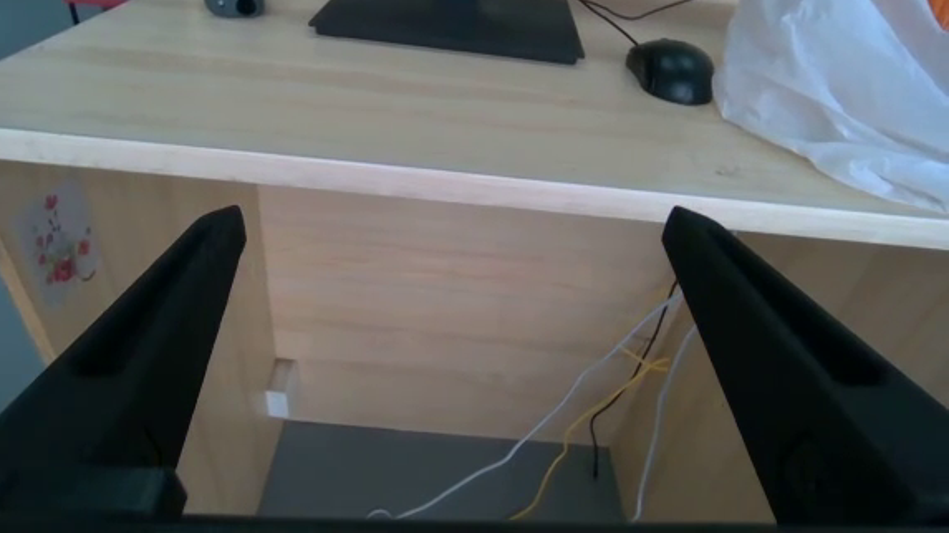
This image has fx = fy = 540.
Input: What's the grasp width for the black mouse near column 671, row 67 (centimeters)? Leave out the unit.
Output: 6
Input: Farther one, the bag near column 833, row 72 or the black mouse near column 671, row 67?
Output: black mouse
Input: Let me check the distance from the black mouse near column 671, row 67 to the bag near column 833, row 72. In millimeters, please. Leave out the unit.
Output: 101
